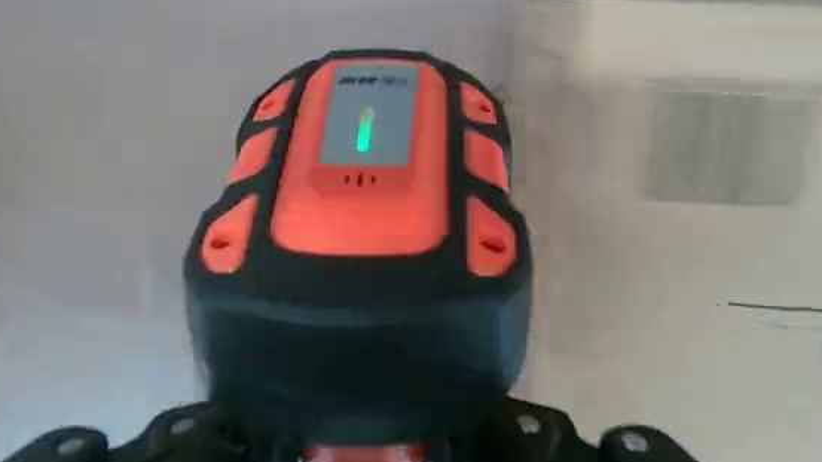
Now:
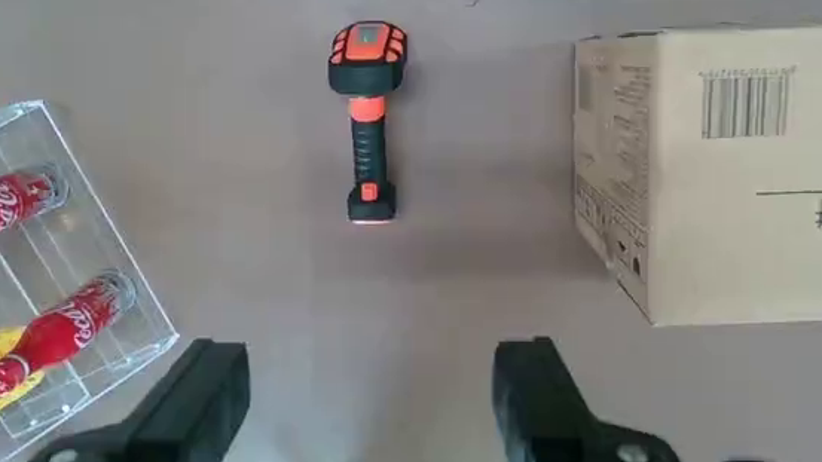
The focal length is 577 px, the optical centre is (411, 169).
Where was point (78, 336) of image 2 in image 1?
out of view
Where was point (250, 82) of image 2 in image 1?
[60, 18]
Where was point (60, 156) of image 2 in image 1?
out of view
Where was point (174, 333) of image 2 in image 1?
out of view
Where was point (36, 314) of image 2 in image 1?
out of view
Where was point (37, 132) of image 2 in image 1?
out of view
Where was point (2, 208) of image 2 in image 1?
out of view
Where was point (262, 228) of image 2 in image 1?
[82, 214]
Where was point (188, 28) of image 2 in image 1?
out of view
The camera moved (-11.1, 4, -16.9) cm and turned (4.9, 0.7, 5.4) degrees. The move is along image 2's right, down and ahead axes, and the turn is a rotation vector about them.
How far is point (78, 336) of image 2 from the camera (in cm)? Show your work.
Match in image 1: out of view, so can't triangulate
Depth by eye ≈ 56.2 cm
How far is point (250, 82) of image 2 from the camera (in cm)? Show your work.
Match in image 1: (60, 18)
Lens distortion: small
With the camera's turn undone = (60, 18) rotated by (-4.9, -0.7, -5.4) degrees = (46, 102)
Shift in x = 46 - 250 = -204 px
Pixels from centre = 46 - 411 = -365 px
Depth = (focal length * move right - pixels from centre * move ahead) / shift = (577 * (-11.1) - (-365) * (-16.9)) / (-204) = (-6404.7 - 6168.5) / (-204) = -12573.2 / (-204) = 61.6 cm
